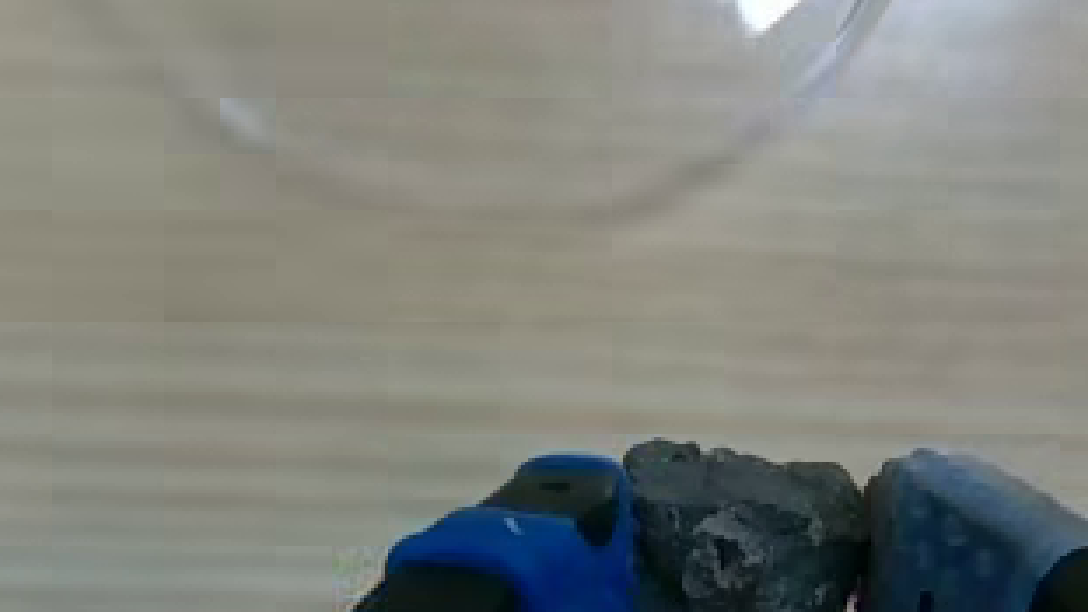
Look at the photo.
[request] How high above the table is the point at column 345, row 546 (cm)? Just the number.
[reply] 0.0
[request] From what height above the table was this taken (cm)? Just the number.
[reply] 15.4
